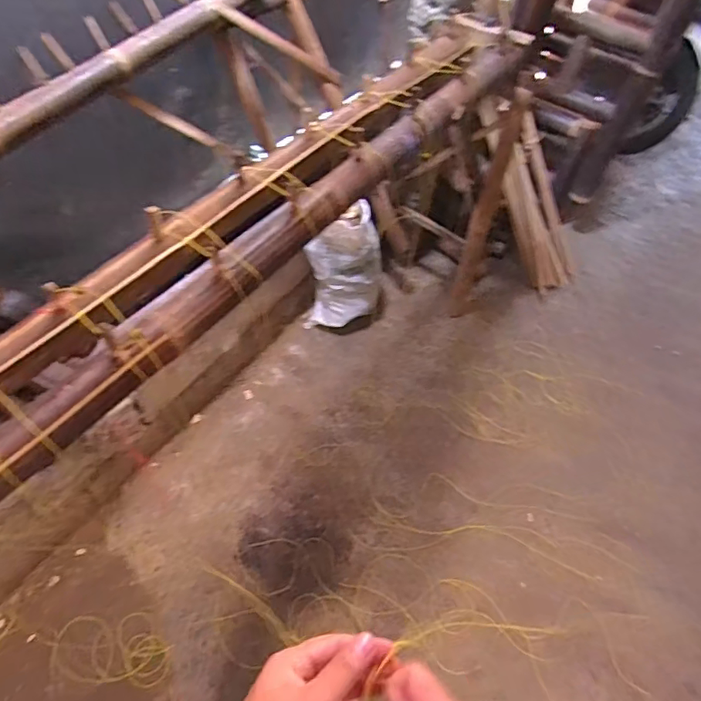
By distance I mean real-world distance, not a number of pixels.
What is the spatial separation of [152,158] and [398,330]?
100.6 cm

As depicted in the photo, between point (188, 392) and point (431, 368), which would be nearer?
point (188, 392)

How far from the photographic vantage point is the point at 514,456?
5.451ft

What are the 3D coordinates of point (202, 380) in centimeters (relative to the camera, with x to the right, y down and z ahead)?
(-44.5, 9.2, 156.7)

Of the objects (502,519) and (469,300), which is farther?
(469,300)

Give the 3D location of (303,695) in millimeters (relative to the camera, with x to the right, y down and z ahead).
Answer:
(-32, 233, 348)

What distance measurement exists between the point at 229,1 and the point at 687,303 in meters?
1.848

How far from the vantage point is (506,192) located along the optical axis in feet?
6.002

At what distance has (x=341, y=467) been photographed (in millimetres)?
1570

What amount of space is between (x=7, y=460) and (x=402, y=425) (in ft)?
3.926

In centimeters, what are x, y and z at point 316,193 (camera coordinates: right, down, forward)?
(-5.8, -26.9, 90.4)

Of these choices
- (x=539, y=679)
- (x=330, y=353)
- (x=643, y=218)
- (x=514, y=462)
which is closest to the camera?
(x=539, y=679)

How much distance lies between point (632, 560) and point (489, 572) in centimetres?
41.8

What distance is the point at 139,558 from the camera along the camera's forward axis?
139.2cm

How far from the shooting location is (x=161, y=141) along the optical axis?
175.8 centimetres

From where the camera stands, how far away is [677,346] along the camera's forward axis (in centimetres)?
186.5

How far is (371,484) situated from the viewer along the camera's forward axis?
1.553m

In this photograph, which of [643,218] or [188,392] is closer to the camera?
[188,392]

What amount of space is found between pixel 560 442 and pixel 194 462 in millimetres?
1139

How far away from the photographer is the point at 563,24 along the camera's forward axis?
176.6cm

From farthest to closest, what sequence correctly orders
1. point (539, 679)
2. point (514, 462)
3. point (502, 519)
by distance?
point (514, 462) → point (502, 519) → point (539, 679)

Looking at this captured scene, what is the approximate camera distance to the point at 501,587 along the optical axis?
1398 millimetres

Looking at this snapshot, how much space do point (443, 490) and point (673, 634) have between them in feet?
2.260
